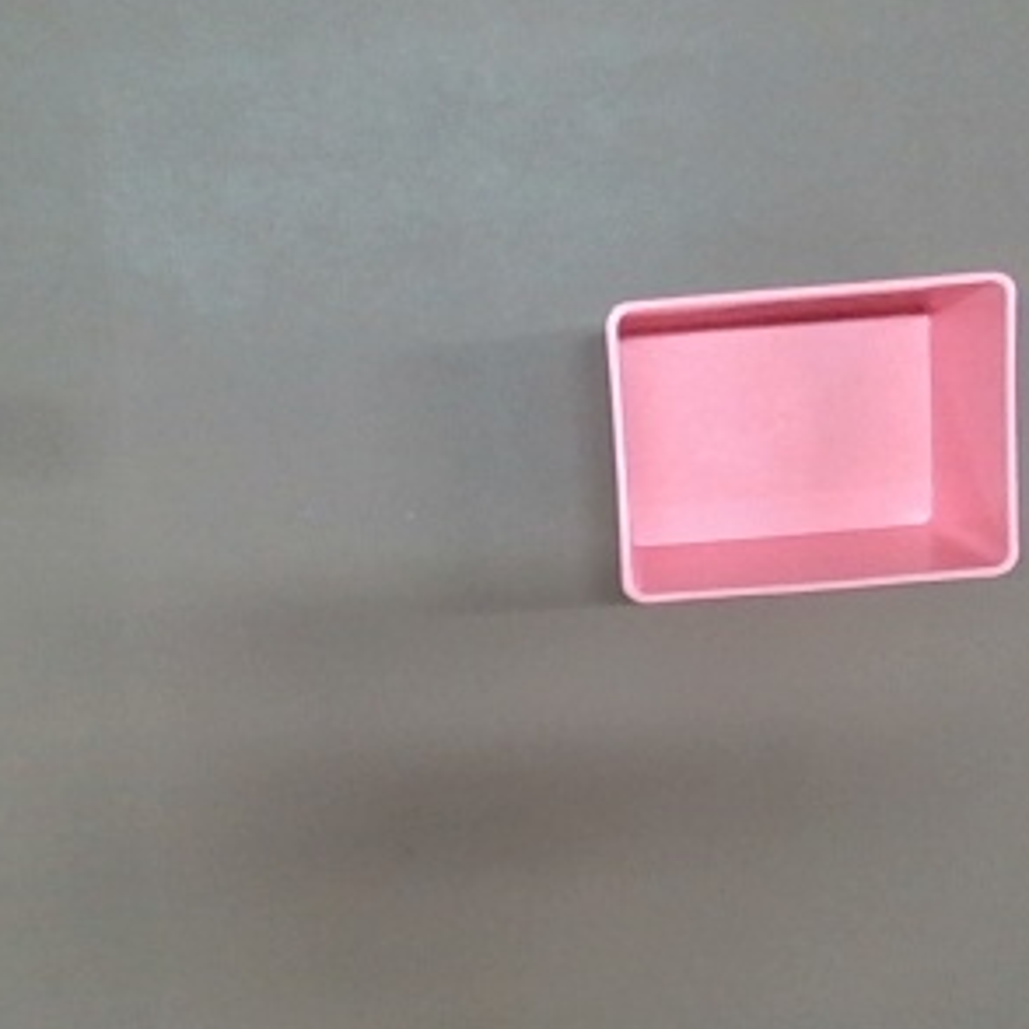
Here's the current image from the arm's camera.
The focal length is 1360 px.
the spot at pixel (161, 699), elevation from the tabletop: 0.0 inches
